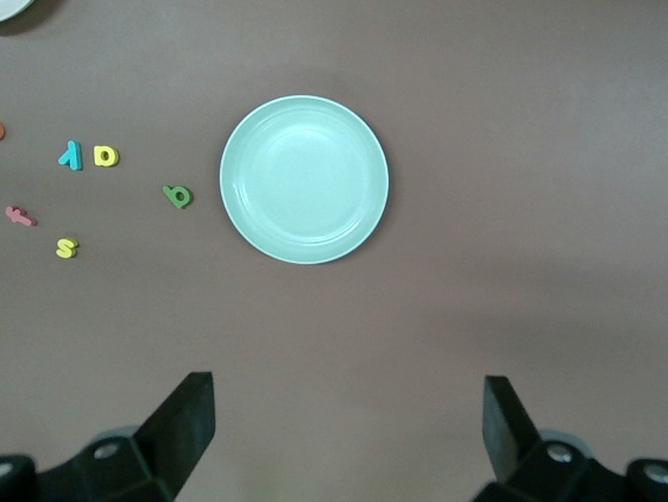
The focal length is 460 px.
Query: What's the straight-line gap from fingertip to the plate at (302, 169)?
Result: 42.2 cm
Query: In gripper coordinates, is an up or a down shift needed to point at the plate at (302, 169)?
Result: up
